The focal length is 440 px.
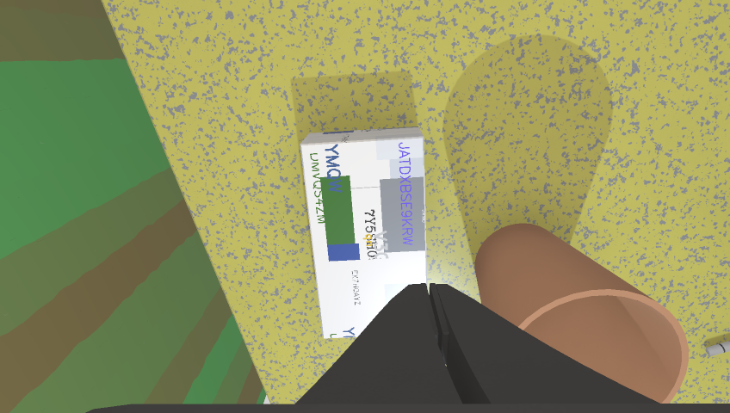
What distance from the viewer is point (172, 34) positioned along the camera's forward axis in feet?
0.851

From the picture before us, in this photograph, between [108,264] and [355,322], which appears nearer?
[355,322]

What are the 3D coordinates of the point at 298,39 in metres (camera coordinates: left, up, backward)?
(0.040, 0.099, -0.258)

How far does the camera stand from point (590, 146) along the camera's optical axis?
10.83 inches

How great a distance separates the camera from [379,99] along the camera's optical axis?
269 mm

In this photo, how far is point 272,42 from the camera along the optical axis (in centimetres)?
25.9

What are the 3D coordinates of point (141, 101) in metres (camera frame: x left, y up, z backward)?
(0.428, 0.202, -0.833)

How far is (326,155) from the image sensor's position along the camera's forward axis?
244 mm

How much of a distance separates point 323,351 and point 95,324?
0.428 m

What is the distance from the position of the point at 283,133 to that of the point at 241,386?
0.836m

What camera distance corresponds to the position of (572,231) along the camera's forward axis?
0.294m

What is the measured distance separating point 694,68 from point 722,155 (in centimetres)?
6.1

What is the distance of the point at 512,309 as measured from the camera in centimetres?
20.7

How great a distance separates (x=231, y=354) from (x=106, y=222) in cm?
42.1

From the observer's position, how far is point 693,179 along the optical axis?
0.919 feet

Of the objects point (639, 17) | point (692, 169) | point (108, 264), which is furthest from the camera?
point (108, 264)

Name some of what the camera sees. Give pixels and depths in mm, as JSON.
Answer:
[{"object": "cup", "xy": [586, 326], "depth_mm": 262}, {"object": "box", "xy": [364, 221], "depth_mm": 256}]
